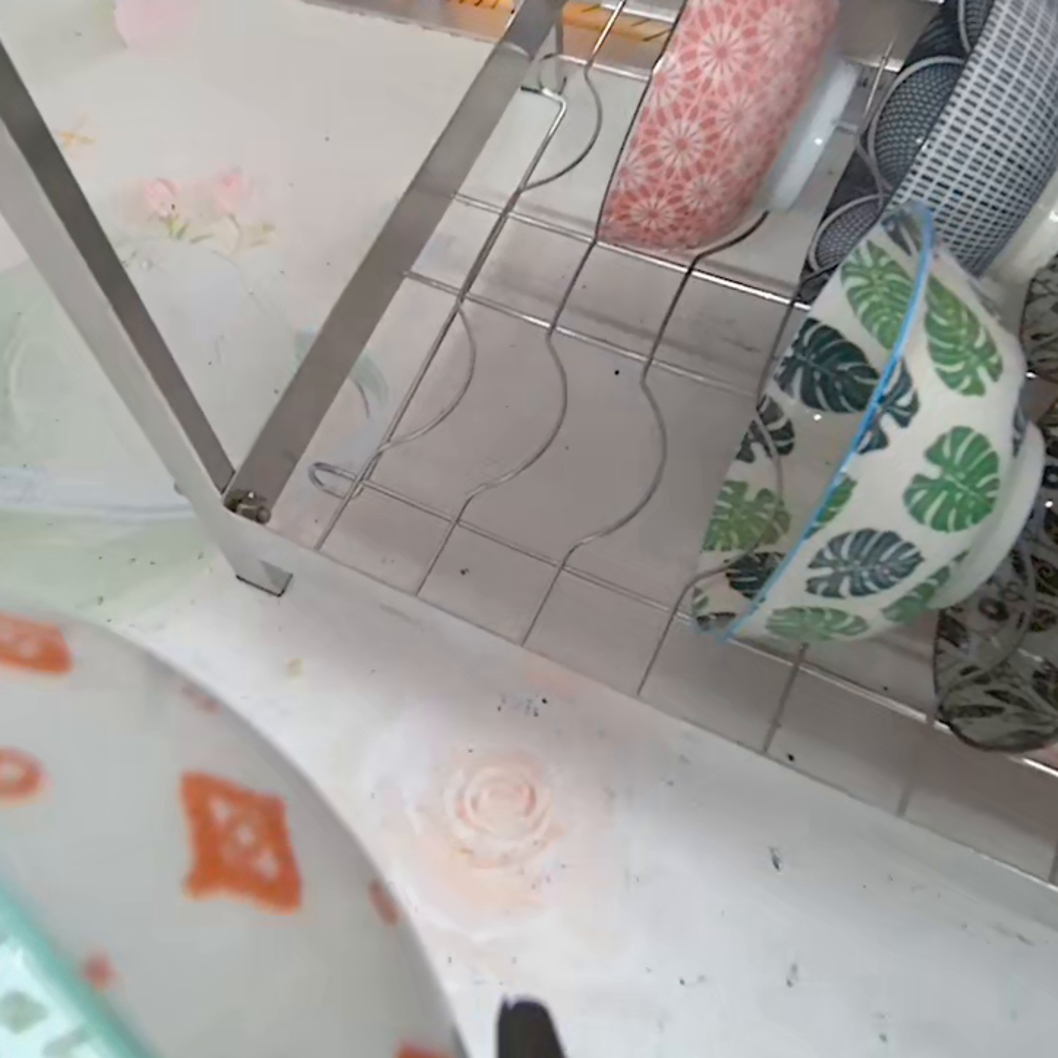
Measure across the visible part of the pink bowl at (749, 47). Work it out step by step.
Actual span ≈ 4.6 cm
Edge pixels: (666, 52), (798, 116)
Span in pixels = √((798 − 666)² + (116 − 52)²) = 147 px
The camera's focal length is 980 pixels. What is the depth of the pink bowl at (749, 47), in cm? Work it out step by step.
Depth = focal length × actual span ÷ span in pixels = 980 × 4.6 ÷ 147 = 30.7 cm
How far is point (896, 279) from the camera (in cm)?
28.5
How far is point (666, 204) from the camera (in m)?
0.320
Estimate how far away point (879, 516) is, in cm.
22.4
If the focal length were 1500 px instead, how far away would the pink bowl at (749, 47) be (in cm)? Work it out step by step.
Depth = focal length × actual span ÷ span in pixels = 1500 × 4.6 ÷ 147 = 46.9 cm
